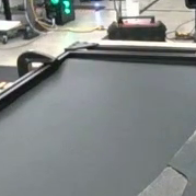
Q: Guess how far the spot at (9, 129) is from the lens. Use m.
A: Maybe 0.526 meters.
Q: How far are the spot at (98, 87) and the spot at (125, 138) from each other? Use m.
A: About 0.177 meters, straight-line.
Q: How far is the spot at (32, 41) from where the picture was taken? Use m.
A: Its depth is about 4.214 meters.
